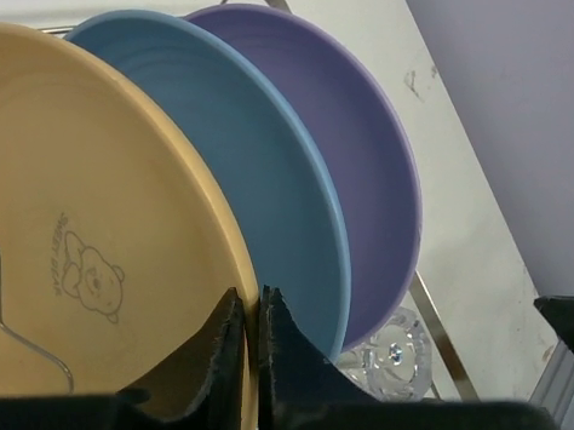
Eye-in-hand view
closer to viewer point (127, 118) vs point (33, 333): Point (127, 118)
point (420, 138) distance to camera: 24.6 inches
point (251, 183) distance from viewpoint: 7.8 inches
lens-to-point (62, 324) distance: 7.8 inches
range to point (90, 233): 7.0 inches
